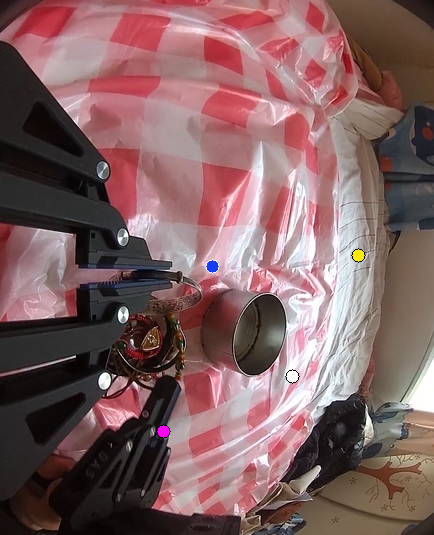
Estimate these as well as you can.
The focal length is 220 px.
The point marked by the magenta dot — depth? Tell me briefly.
5.0 inches from the camera.

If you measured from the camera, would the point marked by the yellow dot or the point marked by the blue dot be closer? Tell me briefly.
The closer one is the point marked by the blue dot.

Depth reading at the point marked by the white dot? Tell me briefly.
The depth is 14.3 inches.

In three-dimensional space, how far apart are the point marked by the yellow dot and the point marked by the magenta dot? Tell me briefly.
Straight line: 26.1 inches.

